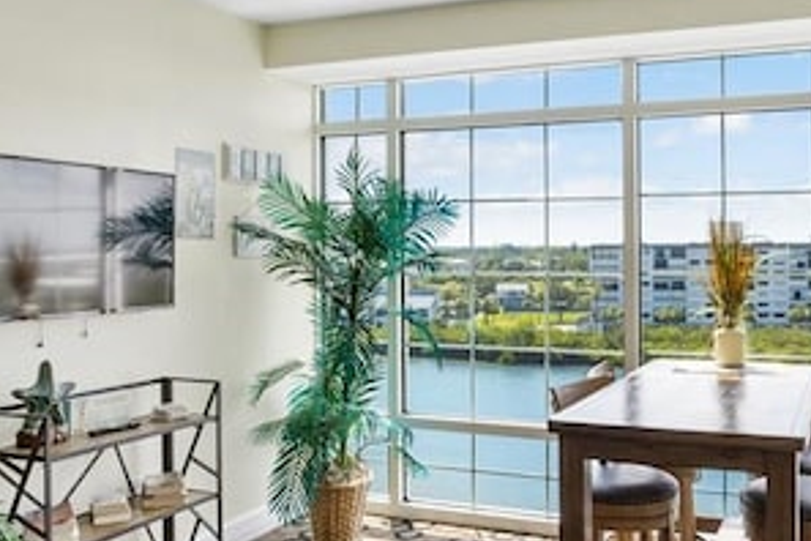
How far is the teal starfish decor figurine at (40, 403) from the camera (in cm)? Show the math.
Endpoints: (44, 359), (43, 446)
True span ≈ 30.5 cm
Span in the image = √((44 − 43)² + (446 − 359)²) = 87 px
Focal length ≈ 810 px
Distance = focal length × true span ÷ span in the image = 810 × 30.5 ÷ 87 = 284.0 cm
